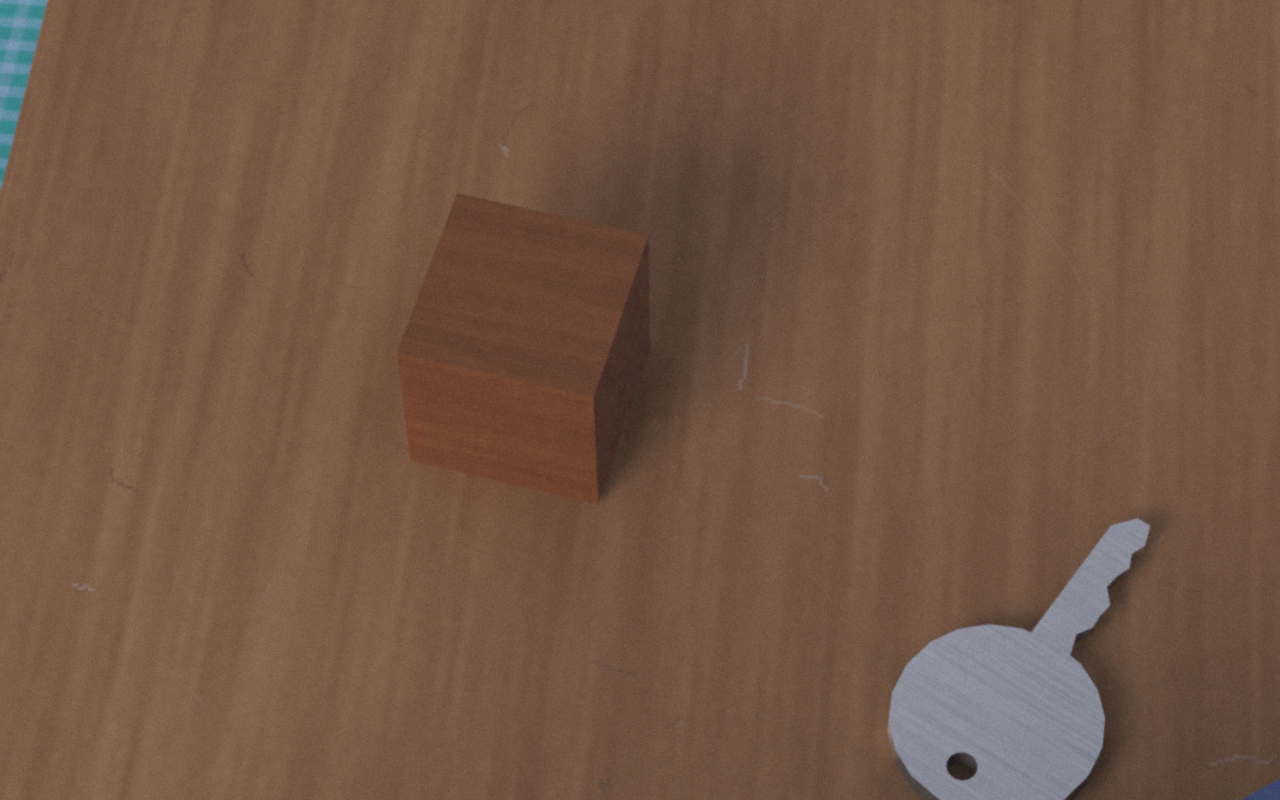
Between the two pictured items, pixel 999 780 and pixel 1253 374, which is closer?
pixel 999 780

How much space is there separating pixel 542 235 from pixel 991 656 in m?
0.081

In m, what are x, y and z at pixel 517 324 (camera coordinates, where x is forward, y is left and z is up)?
(0.433, 0.016, 0.010)

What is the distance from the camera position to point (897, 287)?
468 millimetres

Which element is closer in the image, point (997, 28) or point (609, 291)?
point (609, 291)

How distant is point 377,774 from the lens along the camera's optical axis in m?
0.428

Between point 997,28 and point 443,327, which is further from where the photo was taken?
point 997,28

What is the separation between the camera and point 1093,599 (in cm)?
43.7

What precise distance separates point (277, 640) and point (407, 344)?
0.043m

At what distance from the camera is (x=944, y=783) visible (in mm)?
422

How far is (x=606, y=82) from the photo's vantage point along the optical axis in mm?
488

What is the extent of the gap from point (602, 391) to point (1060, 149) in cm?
8.9

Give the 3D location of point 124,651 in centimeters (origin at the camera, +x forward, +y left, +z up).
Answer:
(43.8, 6.8, -3.3)

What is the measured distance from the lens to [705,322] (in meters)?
0.465

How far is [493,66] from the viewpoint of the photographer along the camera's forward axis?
0.490 metres

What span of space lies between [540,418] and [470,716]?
0.131ft

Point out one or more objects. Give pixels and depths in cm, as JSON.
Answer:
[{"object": "key", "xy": [1012, 696], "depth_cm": 42.9}]

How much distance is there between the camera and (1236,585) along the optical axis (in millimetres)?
441
